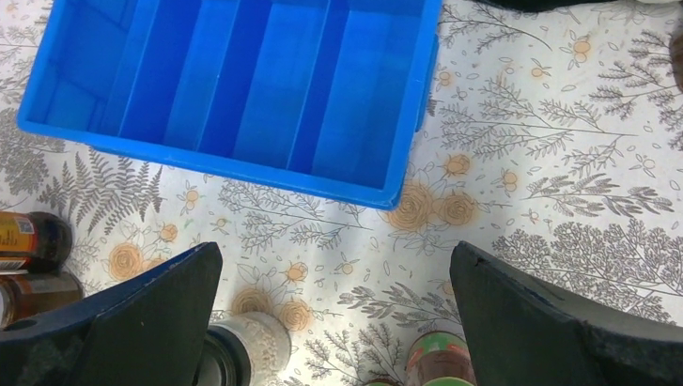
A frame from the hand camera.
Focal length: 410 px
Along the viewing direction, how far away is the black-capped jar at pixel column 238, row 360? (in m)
0.266 metres
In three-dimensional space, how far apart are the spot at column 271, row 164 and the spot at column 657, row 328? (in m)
0.343 metres
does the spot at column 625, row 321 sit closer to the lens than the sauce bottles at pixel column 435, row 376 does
Yes
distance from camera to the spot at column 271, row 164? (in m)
0.388 metres
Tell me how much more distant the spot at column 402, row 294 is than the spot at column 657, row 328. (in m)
0.278 metres
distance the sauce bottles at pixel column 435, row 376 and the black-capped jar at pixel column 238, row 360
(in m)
0.129 metres
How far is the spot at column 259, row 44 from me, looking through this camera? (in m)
0.408 metres
